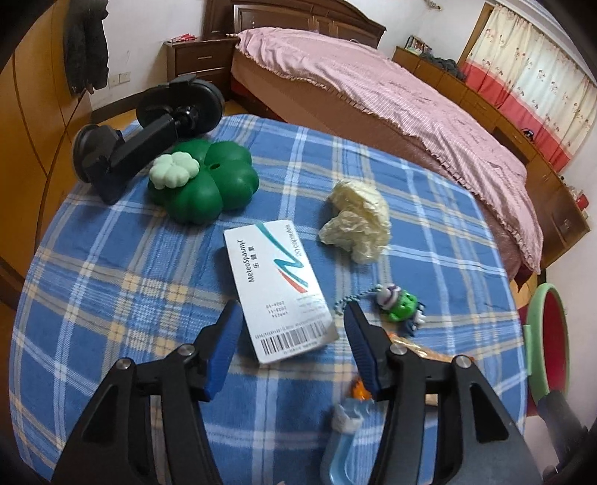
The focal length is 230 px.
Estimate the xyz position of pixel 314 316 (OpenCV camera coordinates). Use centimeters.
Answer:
(1.0, 4.0, 12.8)

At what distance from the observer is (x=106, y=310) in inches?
4.48

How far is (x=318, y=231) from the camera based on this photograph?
0.616ft

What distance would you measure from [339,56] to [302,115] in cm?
76.2

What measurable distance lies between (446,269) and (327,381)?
0.540 ft

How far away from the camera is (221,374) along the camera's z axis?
7.5 centimetres

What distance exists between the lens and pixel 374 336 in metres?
0.085

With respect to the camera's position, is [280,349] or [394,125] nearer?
[280,349]

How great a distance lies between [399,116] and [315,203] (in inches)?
28.56

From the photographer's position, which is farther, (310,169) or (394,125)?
(394,125)

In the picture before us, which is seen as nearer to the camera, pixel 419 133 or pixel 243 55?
pixel 419 133

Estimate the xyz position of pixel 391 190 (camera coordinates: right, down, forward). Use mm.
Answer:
(111, -66, 246)

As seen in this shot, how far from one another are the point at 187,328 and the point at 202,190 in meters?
0.096

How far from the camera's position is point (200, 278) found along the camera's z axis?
14.5cm

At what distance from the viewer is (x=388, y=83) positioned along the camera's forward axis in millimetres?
985

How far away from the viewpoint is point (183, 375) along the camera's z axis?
0.198ft

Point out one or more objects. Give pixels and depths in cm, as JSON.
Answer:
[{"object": "crumpled cream tissue", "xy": [358, 224], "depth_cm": 16.1}, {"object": "white medicine box", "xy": [278, 287], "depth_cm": 13.3}, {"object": "black suction mount", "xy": [149, 127], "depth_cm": 15.5}, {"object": "green clover-shaped toy", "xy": [202, 183], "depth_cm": 15.4}, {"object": "pink-covered bed", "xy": [392, 97], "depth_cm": 72.6}, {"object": "blue plaid table", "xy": [112, 269], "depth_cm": 13.0}]

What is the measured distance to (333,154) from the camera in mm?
257
